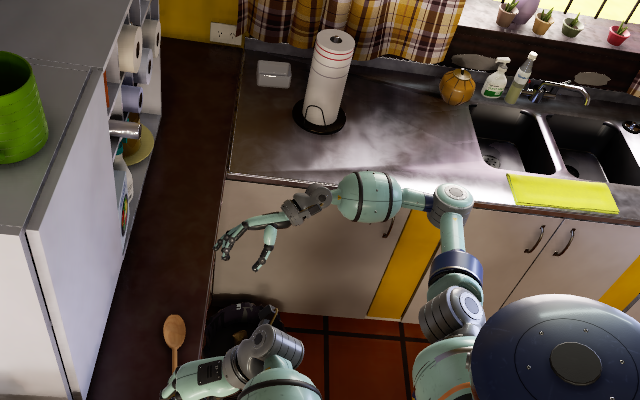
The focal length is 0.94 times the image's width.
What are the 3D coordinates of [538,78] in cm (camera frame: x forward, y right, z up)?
(222.1, 80.3, 44.7)

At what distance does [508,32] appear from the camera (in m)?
2.077

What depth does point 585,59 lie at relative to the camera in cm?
216.2

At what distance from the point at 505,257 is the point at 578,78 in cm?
73.8

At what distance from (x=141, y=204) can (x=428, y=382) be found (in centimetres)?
89.1

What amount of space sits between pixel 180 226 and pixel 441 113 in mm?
1002

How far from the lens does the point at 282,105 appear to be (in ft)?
6.399

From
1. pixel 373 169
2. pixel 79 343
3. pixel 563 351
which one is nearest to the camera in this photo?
pixel 563 351

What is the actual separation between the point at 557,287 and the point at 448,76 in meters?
0.858

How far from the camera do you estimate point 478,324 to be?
1.120 meters

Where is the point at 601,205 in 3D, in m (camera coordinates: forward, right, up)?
(1.873, 0.873, -0.017)

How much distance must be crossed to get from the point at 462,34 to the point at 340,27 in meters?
0.434

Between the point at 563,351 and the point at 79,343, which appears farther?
the point at 79,343

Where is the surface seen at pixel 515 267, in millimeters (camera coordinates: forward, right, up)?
(2093, 677, -234)

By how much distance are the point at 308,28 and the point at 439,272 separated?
1.078m

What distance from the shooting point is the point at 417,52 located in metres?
2.065

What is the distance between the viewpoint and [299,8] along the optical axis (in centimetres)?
194.0

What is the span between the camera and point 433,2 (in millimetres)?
1927

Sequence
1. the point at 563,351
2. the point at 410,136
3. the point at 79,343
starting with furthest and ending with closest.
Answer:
the point at 410,136
the point at 79,343
the point at 563,351

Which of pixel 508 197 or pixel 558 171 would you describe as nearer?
pixel 508 197

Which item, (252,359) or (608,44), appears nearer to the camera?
(252,359)

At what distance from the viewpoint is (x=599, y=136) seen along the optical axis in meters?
2.273

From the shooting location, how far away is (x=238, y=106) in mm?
1909
